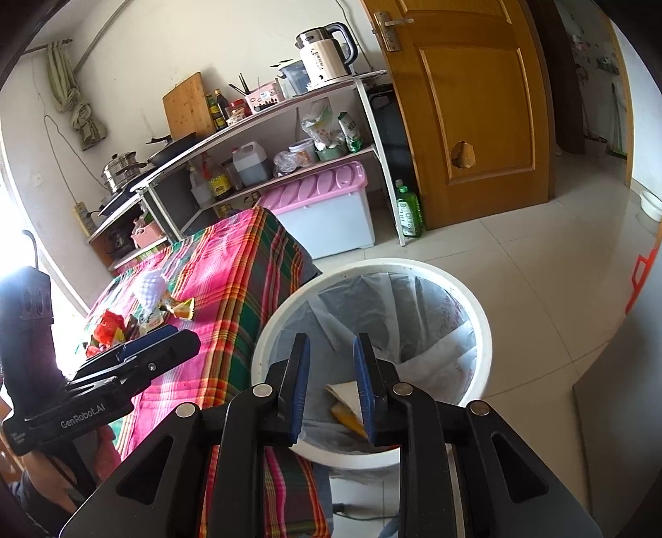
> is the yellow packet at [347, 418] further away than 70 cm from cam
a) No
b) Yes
a)
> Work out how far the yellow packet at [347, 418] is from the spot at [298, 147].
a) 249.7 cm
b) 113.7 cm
b)
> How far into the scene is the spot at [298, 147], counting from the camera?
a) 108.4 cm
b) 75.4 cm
a)
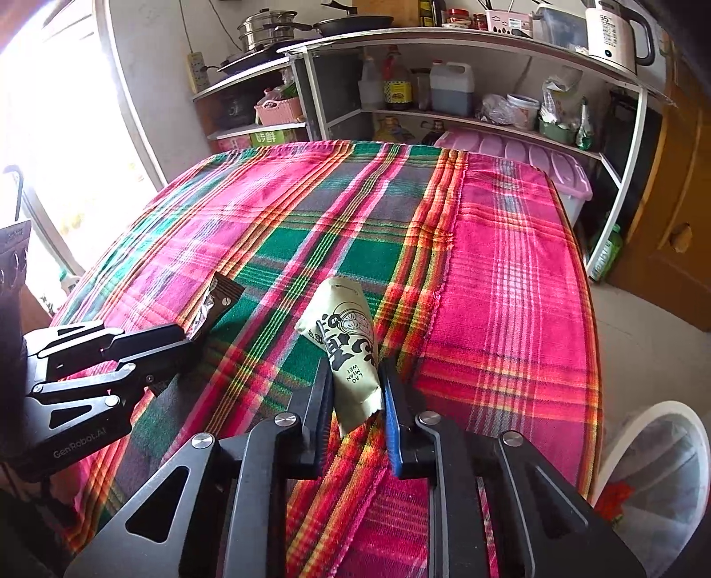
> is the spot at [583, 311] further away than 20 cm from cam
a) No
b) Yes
a)
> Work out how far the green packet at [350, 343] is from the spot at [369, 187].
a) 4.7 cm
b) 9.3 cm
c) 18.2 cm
c)
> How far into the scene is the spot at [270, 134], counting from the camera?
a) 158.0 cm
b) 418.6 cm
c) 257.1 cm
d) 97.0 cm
d)
